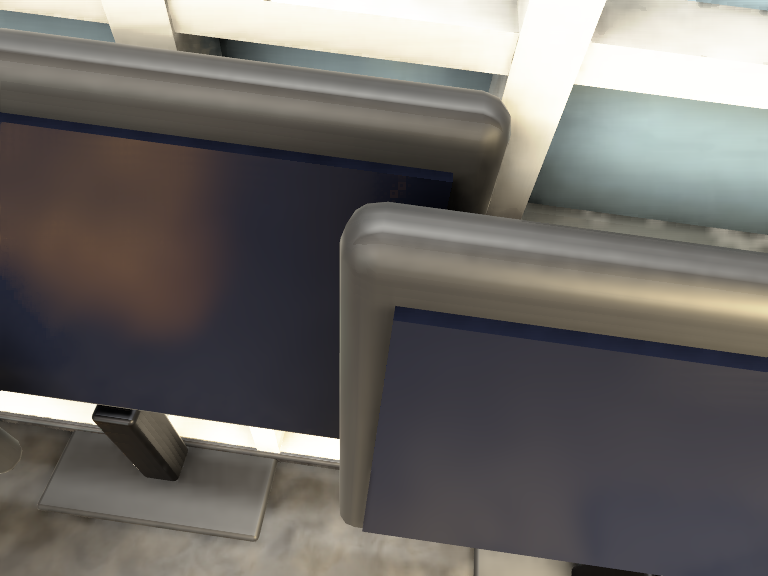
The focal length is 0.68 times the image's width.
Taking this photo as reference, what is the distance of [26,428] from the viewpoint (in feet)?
1.870

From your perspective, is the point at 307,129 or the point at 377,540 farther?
the point at 377,540

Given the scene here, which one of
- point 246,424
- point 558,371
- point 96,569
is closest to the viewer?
point 558,371

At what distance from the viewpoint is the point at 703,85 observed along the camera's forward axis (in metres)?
0.192

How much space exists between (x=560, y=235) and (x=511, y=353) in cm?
3.7

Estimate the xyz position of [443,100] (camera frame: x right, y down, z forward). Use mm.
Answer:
(20, -62, 175)

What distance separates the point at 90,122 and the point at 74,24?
9.8 centimetres

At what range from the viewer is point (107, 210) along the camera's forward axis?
8.55 inches

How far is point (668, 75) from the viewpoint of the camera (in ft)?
0.625

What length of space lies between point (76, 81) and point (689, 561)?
38.6 cm

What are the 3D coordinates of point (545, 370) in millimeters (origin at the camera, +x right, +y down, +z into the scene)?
(48, 25, 159)

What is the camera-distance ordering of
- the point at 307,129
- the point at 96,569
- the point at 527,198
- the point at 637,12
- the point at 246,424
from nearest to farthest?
the point at 307,129 < the point at 637,12 < the point at 527,198 < the point at 246,424 < the point at 96,569

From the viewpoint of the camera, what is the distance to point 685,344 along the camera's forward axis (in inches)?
5.85

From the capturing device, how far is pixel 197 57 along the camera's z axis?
0.180 m

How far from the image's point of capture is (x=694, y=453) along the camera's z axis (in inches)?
7.58

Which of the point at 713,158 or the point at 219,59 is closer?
the point at 219,59

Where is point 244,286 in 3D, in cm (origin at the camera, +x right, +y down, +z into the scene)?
(-6.5, -0.1, 24.8)

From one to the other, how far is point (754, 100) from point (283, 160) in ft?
0.565

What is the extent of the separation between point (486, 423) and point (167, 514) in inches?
17.49

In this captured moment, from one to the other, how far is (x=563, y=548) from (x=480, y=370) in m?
0.220

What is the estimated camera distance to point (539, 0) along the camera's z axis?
0.174m

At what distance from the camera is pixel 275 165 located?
18.7 centimetres

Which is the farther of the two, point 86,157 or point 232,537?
point 232,537
